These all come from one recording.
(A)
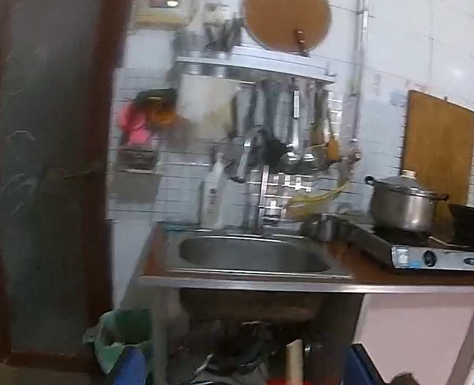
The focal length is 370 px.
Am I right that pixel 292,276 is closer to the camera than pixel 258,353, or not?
yes
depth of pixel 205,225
1.41 metres
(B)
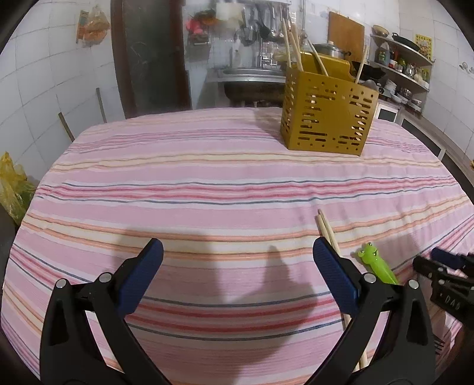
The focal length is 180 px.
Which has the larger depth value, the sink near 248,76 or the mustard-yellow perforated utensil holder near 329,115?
the sink
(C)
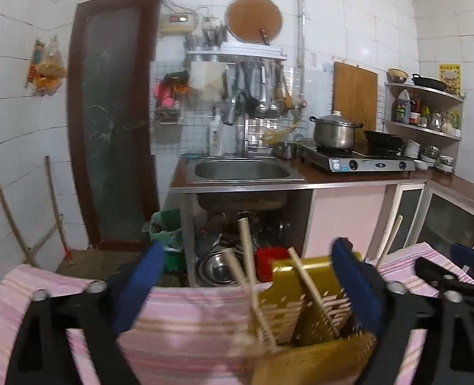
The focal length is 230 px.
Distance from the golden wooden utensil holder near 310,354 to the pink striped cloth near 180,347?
0.19 metres
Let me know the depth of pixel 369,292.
0.07 metres
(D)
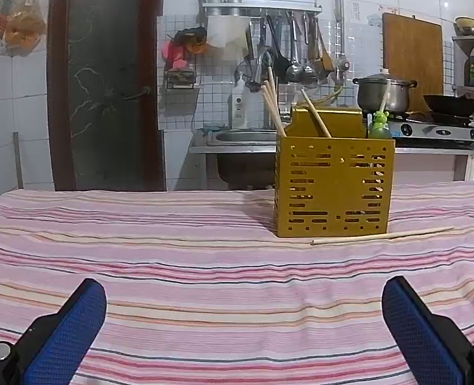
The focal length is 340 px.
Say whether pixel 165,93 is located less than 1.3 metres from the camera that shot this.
no
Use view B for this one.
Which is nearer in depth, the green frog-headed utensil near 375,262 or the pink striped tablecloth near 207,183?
the green frog-headed utensil
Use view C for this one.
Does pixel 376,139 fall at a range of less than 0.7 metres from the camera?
no
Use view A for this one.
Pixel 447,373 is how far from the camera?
1.17 metres
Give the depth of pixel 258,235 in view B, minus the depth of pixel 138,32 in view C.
-0.89 metres
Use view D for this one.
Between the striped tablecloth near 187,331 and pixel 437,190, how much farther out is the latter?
0.33 metres
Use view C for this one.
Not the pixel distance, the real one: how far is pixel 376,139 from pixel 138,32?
1.66 metres
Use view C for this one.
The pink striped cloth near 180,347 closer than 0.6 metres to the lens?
yes
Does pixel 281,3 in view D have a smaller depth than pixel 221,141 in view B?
no
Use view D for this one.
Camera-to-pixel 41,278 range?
0.30 metres
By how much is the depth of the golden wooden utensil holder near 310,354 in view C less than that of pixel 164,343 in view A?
0.80 metres
